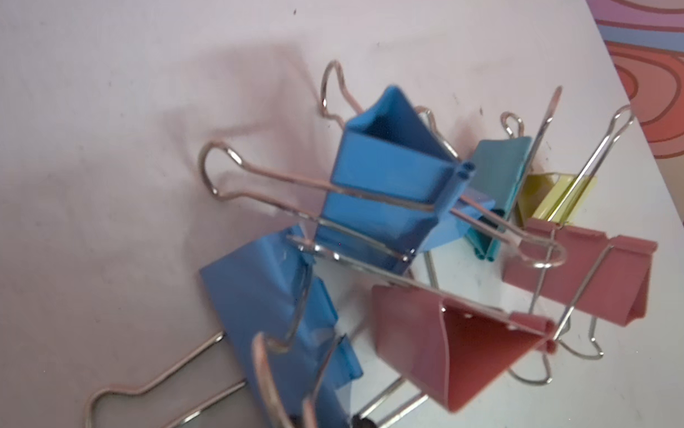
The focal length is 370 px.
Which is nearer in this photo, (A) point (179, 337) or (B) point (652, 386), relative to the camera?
(A) point (179, 337)

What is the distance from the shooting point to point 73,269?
8.8cm

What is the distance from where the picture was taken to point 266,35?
0.462ft

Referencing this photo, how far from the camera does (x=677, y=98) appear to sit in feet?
1.379

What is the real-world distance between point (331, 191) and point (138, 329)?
60 millimetres

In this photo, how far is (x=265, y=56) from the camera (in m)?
0.137

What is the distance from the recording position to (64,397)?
8.2cm

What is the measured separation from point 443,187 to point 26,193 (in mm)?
101

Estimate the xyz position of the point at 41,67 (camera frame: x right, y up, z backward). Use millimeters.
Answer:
(-78, 36, -95)

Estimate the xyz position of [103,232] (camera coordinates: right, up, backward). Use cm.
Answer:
(-6.2, -0.5, -9.4)

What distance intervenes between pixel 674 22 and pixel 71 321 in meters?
0.553

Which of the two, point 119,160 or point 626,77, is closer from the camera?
point 119,160

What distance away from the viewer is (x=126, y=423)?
0.286 feet

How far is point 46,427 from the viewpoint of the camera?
0.258ft

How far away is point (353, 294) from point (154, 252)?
0.225 feet

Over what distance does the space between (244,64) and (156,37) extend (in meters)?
0.028

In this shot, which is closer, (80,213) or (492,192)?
(80,213)

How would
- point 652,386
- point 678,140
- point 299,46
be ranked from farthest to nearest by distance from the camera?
point 678,140 → point 652,386 → point 299,46

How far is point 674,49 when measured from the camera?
40.9 cm

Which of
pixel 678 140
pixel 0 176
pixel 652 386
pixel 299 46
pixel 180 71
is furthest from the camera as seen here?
pixel 678 140

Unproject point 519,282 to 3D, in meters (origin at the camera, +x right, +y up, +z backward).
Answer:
(0.085, -0.031, -0.184)

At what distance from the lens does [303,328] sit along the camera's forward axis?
0.094 meters

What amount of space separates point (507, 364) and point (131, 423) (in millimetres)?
98
